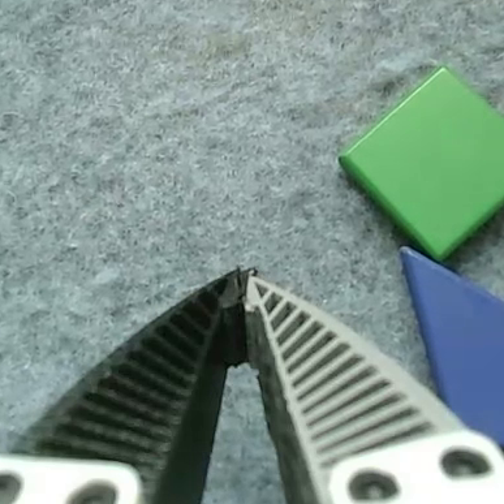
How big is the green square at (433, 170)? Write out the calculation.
Actual size ≈ 3.6 cm
Opposite edges: (387, 215), (495, 110)
Size in pixels = √((495 - 387)² + (215 - 110)²) = 151 px
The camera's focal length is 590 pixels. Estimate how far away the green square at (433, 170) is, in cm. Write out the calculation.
Depth = focal length · actual size / size in pixels = 590 · 3.6 / 151 = 14.1 cm
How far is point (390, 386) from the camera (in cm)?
8.7
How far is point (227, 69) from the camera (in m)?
0.163
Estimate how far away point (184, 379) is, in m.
0.093
